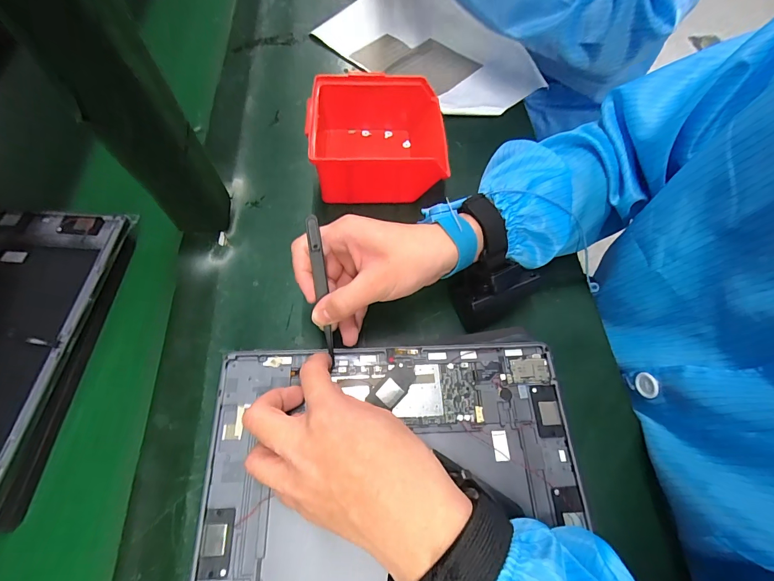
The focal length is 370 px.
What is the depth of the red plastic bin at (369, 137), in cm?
38.3
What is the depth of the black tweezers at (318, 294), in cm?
27.6
